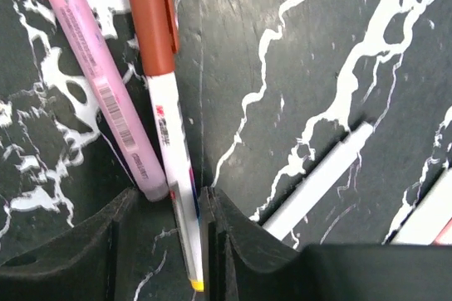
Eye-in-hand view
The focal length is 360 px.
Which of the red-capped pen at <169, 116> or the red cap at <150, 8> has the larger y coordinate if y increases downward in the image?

the red-capped pen

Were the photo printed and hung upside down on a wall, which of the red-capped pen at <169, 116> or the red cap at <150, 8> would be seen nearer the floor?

the red cap

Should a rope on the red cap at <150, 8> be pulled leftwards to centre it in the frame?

no

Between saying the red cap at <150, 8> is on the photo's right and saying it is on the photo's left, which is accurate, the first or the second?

the second

